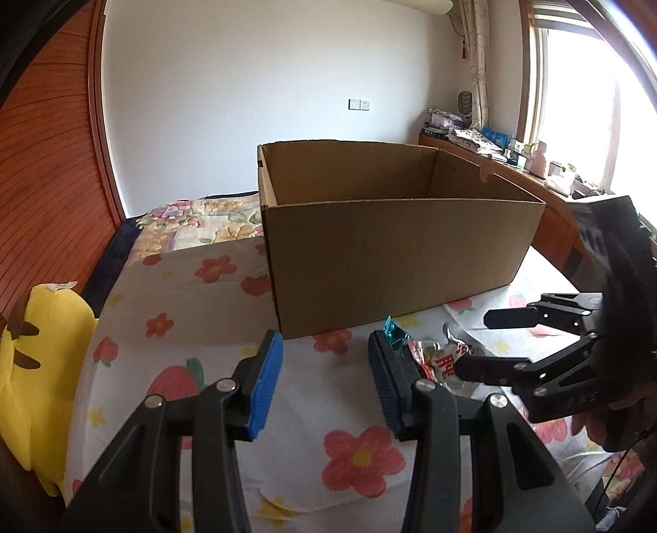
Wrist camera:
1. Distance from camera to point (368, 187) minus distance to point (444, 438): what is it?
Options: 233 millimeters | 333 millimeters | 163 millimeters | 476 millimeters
333 millimeters
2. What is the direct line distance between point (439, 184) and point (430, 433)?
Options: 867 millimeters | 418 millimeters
418 millimeters
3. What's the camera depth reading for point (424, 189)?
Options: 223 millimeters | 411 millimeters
411 millimeters
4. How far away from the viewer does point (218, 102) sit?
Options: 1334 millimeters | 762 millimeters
1334 millimeters
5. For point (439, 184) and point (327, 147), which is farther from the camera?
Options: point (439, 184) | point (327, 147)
point (439, 184)
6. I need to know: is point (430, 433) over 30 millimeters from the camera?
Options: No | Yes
Yes
